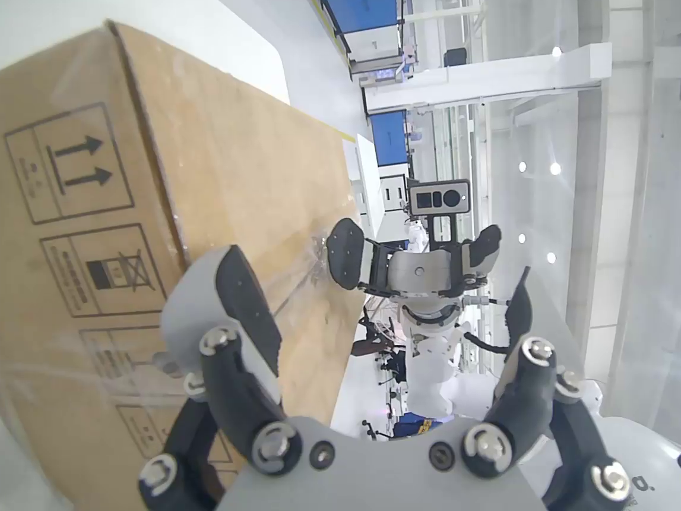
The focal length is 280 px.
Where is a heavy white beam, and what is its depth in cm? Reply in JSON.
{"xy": [497, 79], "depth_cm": 456.7}
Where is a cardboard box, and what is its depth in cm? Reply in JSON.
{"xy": [136, 158], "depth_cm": 8.4}
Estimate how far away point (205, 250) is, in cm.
10.5
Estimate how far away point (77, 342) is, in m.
0.106
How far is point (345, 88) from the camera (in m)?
4.430
